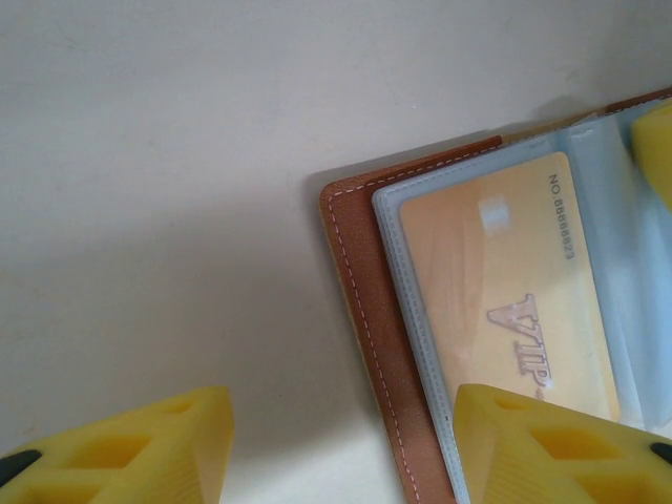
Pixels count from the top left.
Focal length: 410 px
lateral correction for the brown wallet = 0.1 cm right
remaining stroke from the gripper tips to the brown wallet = 3.3 cm
